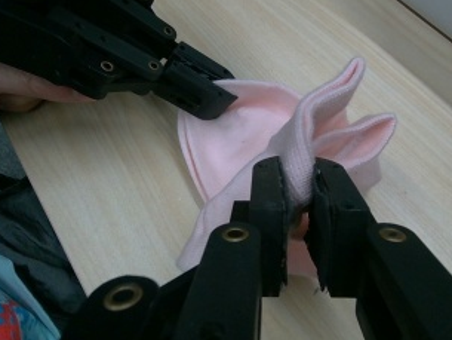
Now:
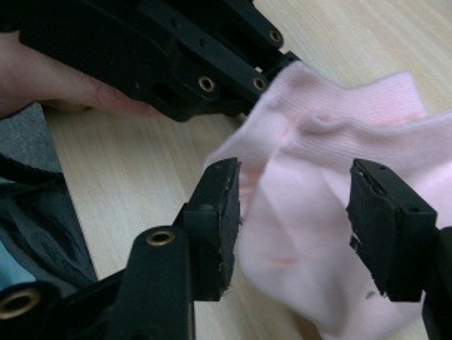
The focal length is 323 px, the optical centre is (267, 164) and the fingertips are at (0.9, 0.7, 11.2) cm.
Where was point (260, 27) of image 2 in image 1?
[154, 25]
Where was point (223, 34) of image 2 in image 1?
[130, 35]
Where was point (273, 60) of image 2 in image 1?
[170, 50]
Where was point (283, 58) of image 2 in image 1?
[176, 47]
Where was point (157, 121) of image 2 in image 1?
[96, 110]
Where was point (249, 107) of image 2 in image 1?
[157, 87]
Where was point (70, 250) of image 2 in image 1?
[39, 235]
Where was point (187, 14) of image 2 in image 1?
[88, 18]
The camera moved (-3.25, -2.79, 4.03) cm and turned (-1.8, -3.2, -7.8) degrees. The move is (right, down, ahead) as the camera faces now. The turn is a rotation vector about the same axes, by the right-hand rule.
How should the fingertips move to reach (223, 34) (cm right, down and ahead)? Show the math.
Same point in image 1: (130, 35)
Lens distortion: small
Corrected for the turn = (130, 35) rotated by (1.8, 3.2, 7.8) degrees = (168, 10)
Disparity in x = 168 - 223 = -55 px
Pixels from centre = 168 - 267 = -99 px
Depth = (focal length * move right - pixels from centre * move ahead) / disparity = (323 * (-3.25) - (-99) * 4.03) / (-55) = (-1049.75 - (-398.97)) / (-55) = -650.78 / (-55) = 11.8 cm
Right of the camera = (x - centre x) * depth / focal length = (223 - 267) * 11.8 / 323 = -1.6 cm
Down from the camera = (y - centre y) * depth / focal length = (34 - 164) * 11.8 / 323 = -4.7 cm
Offset = (right, down, depth) - fingertips = (-1.6, -4.7, 11.8) - (0.9, 0.7, 11.2) = (-2.5, -5.4, 0.6) cm
Between the fingers? no
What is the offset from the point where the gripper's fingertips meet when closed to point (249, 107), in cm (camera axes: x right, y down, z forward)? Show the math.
Same point in image 1: (157, 87)
Lens distortion: small
Corrected for the turn = (157, 87) rotated by (1.8, 3.2, 7.8) degrees = (188, 65)
Disparity in x = 188 - 249 = -61 px
Pixels from centre = 188 - 267 = -79 px
Depth = (focal length * move right - pixels from centre * move ahead) / disparity = (323 * (-3.25) - (-79) * 4.03) / (-61) = (-1049.75 - (-318.37)) / (-61) = -731.38 / (-61) = 12.0 cm
Right of the camera = (x - centre x) * depth / focal length = (249 - 267) * 12.0 / 323 = -0.7 cm
Down from the camera = (y - centre y) * depth / focal length = (107 - 164) * 12.0 / 323 = -2.1 cm
Offset = (right, down, depth) - fingertips = (-0.7, -2.1, 12.0) - (0.9, 0.7, 11.2) = (-1.6, -2.8, 0.8) cm
Between the fingers? no
